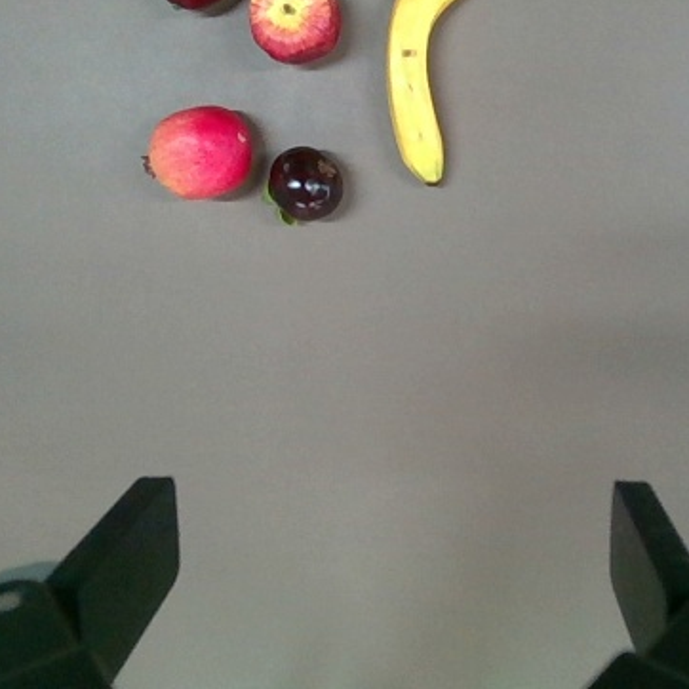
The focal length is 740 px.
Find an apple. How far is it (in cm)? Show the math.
Location: (292, 19)
Opposite edges: (250, 18), (341, 18)
Apparent size = 341 - 250 = 91 px
Physical size: about 6.9 cm
Distance = focal length * physical size / apparent size = 740 * 6.9 / 91 = 56.1 cm
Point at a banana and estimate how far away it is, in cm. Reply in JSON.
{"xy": [417, 67], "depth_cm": 58.1}
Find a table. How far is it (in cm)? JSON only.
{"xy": [398, 537], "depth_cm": 67.1}
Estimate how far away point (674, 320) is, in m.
0.637
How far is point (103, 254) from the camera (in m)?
0.646
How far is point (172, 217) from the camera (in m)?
0.640
